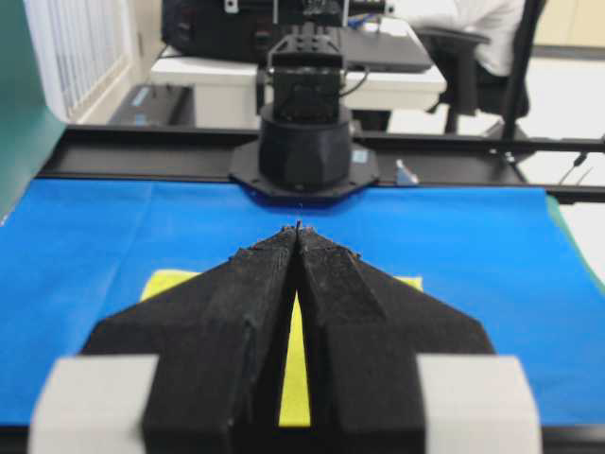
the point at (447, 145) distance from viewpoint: 0.91 m
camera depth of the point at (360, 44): 1.39 m
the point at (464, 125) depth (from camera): 2.04 m
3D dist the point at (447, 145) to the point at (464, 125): 1.20 m
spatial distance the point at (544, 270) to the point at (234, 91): 0.85 m
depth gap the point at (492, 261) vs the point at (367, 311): 0.58 m
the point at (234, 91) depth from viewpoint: 1.32 m
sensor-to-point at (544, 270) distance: 0.65 m
